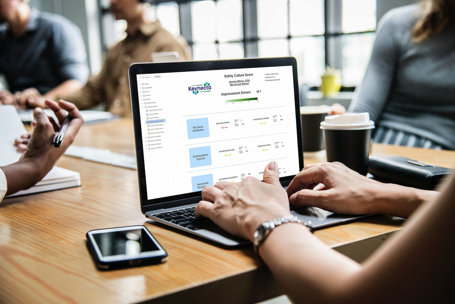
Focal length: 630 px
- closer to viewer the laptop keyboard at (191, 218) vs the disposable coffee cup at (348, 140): the laptop keyboard
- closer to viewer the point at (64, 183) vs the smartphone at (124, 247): the smartphone at (124, 247)
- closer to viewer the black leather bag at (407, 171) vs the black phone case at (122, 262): the black phone case
